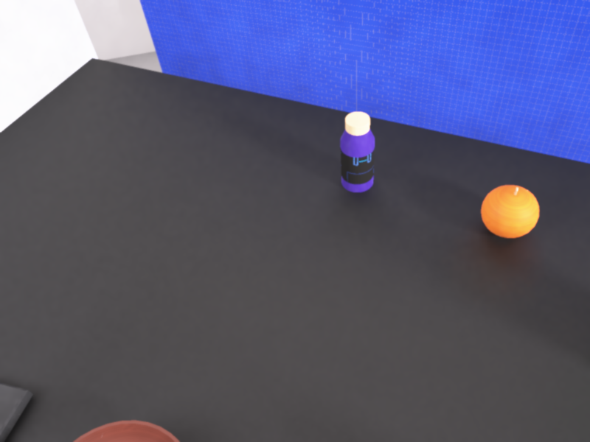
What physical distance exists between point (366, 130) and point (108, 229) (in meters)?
0.36

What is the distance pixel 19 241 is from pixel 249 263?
0.32 meters

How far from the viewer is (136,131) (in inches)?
33.24

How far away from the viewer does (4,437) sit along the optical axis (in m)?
0.52

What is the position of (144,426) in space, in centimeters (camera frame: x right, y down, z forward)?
(-14.0, 19.1, 48.6)

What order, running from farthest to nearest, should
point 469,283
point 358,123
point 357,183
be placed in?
point 357,183, point 358,123, point 469,283

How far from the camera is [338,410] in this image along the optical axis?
0.52 meters

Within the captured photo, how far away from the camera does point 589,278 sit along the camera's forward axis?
1.941 ft

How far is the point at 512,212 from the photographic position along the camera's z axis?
23.56 inches

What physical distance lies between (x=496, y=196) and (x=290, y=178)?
0.28 meters

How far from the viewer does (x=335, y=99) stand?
107.3 centimetres

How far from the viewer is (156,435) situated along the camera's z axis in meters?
0.49

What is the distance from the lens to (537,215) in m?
0.61

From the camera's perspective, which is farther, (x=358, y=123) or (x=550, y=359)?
(x=358, y=123)

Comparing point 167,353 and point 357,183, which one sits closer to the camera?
point 167,353

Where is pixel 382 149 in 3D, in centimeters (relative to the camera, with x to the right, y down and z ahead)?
(12.7, -10.4, 76.4)

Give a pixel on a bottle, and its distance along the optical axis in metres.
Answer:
(357, 153), 0.660 metres

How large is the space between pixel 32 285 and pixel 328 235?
14.76 inches
